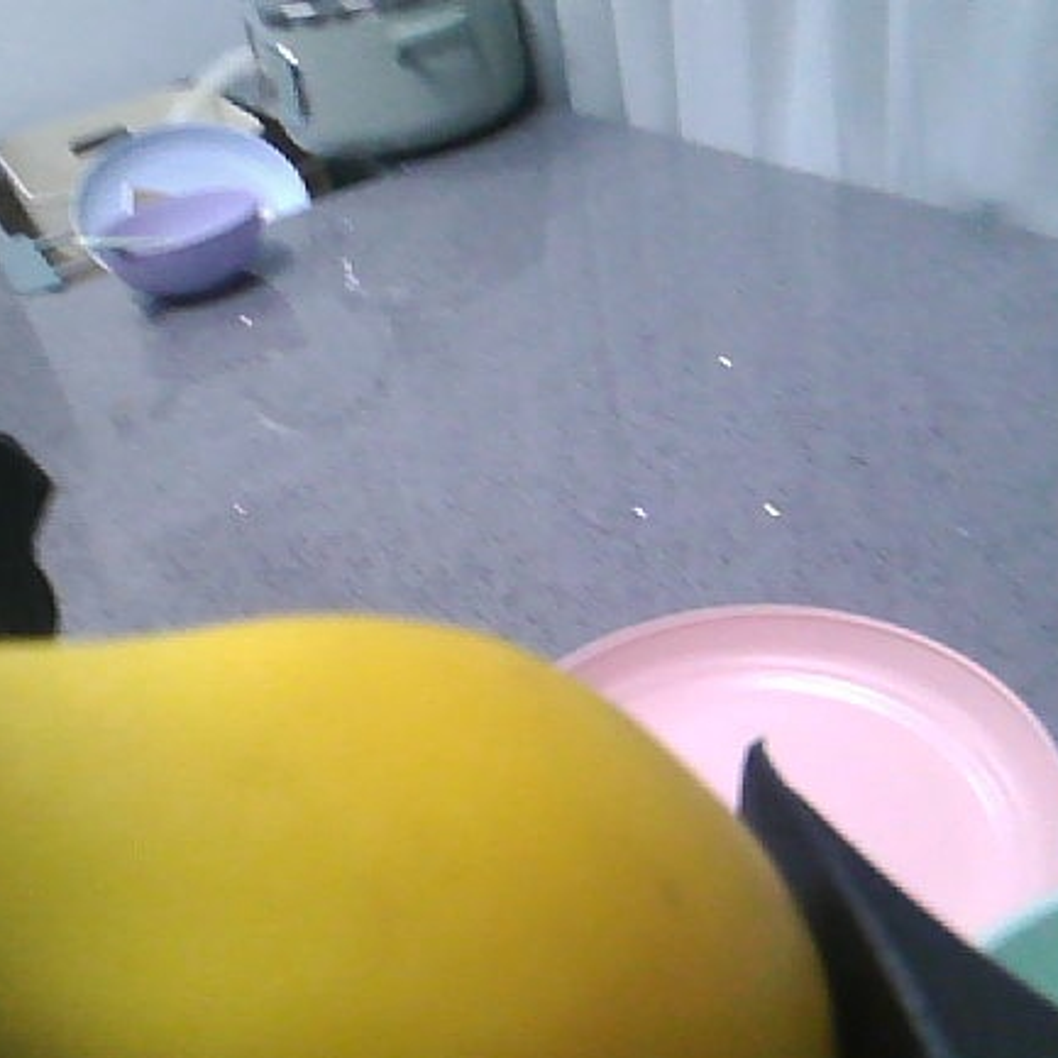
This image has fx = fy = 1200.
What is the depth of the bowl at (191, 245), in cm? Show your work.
Real size ≈ 12.4 cm
Edges: (98, 258), (260, 234)
Apparent size = √((260 - 98)² + (258 - 234)²) = 164 px
Depth = focal length · real size / apparent size = 1200 · 12.4 / 164 = 90.7 cm
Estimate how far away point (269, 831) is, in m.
0.062
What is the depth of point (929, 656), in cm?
43.0
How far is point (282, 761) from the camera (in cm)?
6.4
